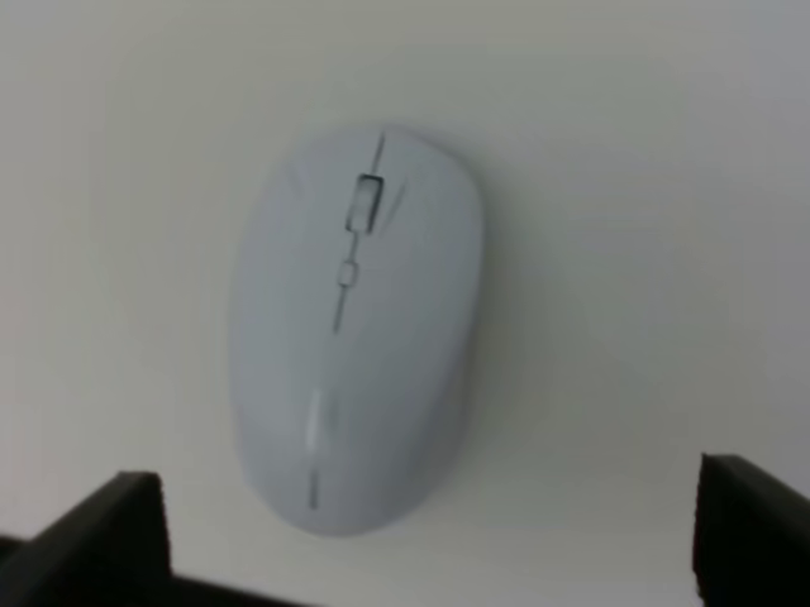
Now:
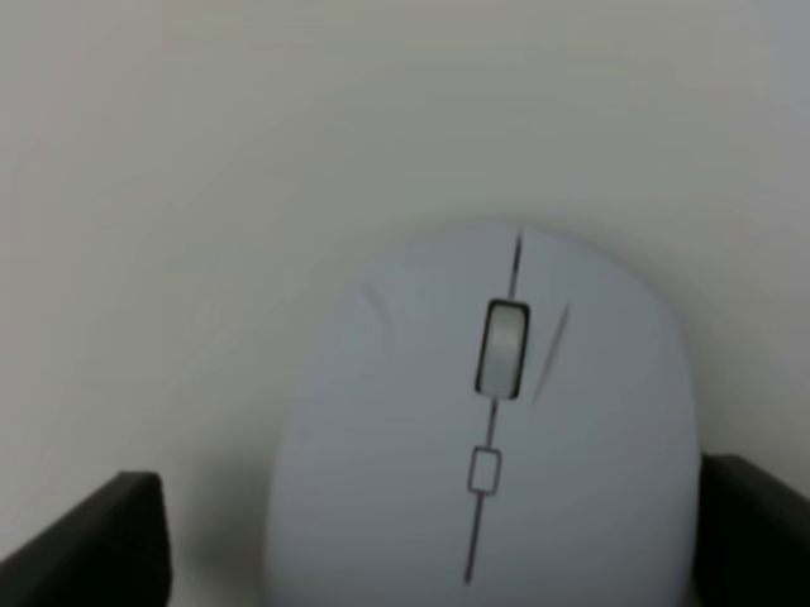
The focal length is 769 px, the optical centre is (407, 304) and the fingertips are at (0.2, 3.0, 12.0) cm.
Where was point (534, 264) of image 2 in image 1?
[391, 154]
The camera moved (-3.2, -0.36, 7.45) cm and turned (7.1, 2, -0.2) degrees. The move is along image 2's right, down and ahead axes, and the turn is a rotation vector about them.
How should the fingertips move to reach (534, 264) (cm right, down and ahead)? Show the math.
Match in image 1: (391, 154)
Lens distortion: small
With the camera's turn undone = (391, 154) rotated by (-7.1, -2, 0.2) degrees = (365, 251)
Disparity in x = 365 - 534 = -169 px
Pixels from centre = 365 - 407 = -42 px
Depth = (focal length * move right - pixels from centre * move ahead) / disparity = (769 * (-3.2) - (-42) * 7.45) / (-169) = (-2460.8 - (-312.9)) / (-169) = -2147.9 / (-169) = 12.7 cm
Right of the camera = (x - centre x) * depth / focal length = (534 - 407) * 12.7 / 769 = 2.1 cm
Down from the camera = (y - centre y) * depth / focal length = (264 - 304) * 12.7 / 769 = -0.7 cm
Offset = (right, down, depth) - fingertips = (2.1, -0.7, 12.7) - (0.2, 3.0, 12.0) = (1.9, -3.7, 0.7) cm
Between the fingers? no
